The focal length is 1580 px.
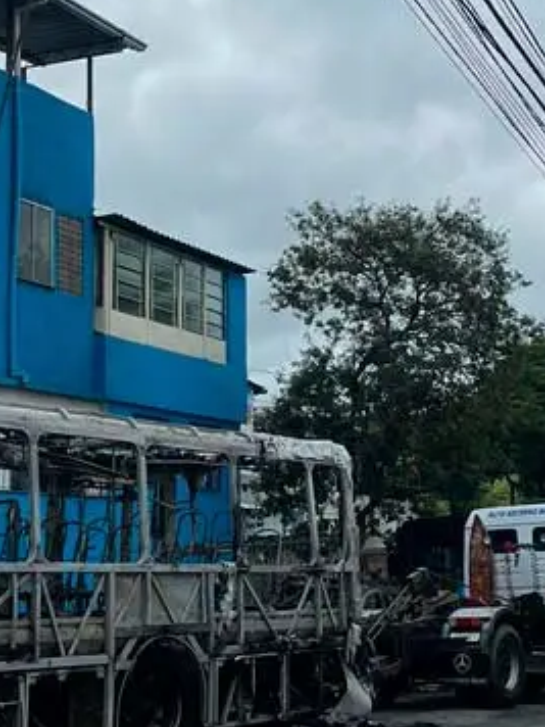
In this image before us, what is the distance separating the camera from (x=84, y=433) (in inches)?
513

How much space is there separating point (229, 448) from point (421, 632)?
572 cm

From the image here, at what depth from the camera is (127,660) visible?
13.2 m

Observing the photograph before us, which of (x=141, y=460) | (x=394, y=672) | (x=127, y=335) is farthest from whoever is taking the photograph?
(x=127, y=335)

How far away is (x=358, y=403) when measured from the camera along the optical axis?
29056 mm

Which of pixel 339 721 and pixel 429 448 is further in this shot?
pixel 429 448

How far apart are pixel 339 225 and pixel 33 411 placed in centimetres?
1765

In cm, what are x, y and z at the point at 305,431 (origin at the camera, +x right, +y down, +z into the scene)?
(61, 128, 2974)

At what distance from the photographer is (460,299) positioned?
94.7 feet

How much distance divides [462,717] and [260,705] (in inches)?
140

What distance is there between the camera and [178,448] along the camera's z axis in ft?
46.3

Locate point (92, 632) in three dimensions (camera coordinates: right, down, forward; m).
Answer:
(-1.47, 2.19, 13.05)

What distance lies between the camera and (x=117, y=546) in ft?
47.7

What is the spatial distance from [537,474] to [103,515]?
108ft

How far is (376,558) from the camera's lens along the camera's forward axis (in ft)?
66.9

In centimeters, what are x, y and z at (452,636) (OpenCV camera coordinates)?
(215, 325, 1914)

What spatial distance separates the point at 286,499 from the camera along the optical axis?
1591 cm

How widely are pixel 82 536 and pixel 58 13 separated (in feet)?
36.7

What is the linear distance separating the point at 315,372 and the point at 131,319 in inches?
221

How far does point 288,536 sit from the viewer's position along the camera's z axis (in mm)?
15909

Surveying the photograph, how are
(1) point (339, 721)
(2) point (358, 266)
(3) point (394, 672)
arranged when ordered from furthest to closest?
(2) point (358, 266), (3) point (394, 672), (1) point (339, 721)

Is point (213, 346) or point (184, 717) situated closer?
point (184, 717)
